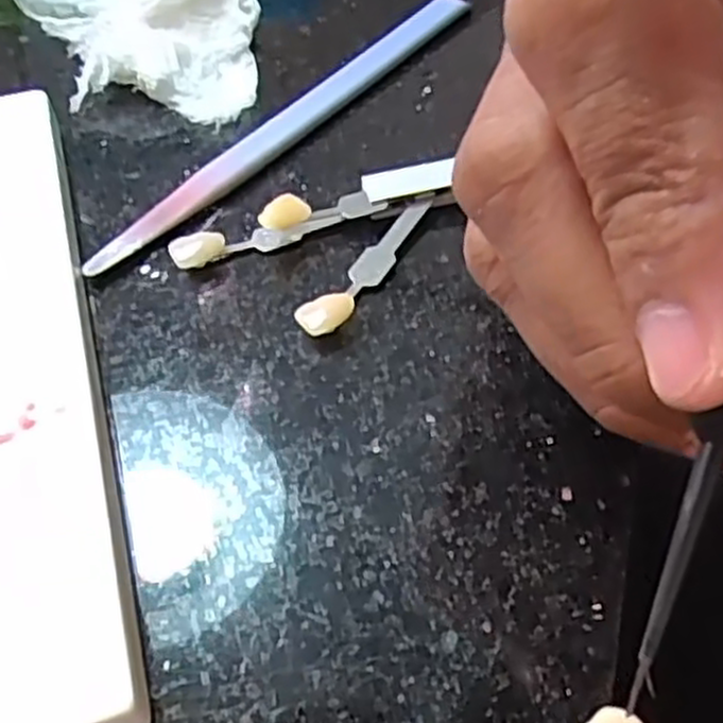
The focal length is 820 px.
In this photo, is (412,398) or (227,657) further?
(412,398)

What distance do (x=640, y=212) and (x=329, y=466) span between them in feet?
0.248

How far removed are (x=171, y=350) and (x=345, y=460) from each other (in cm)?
4.3

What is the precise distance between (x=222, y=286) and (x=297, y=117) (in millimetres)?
57

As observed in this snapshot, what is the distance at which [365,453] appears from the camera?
146mm

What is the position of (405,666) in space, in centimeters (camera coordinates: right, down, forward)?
(0.6, 4.5, 12.2)

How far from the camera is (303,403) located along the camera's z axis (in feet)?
0.502

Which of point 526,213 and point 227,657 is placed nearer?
point 526,213

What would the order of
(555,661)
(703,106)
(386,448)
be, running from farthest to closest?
(386,448) > (555,661) > (703,106)

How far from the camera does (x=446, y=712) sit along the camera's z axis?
0.388 feet

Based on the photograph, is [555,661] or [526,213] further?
[555,661]

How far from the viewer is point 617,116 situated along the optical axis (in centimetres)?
8.5

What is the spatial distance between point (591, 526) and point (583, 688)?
0.087 feet

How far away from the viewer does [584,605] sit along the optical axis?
0.419 ft

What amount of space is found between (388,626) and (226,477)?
0.038 meters

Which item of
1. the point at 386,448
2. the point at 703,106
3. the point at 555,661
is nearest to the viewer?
the point at 703,106

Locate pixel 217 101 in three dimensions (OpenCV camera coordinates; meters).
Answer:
(-0.038, -0.068, 0.216)

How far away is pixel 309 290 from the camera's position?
0.562 ft

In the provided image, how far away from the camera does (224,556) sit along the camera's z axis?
0.134m

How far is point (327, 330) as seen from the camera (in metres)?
0.160

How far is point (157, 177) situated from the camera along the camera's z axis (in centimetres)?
19.7

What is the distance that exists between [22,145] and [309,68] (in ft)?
0.260

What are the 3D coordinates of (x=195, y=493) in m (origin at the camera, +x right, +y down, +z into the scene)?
(-0.028, 0.023, 0.141)
